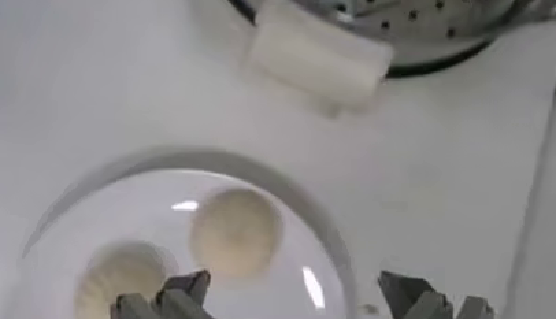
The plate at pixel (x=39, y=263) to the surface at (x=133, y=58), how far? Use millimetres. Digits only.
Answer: 202
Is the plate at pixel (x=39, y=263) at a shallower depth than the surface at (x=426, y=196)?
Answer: yes
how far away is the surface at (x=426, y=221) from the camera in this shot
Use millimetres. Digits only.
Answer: 445
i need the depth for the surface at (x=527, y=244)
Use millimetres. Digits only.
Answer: 460
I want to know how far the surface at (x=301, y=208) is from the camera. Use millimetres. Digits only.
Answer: 425
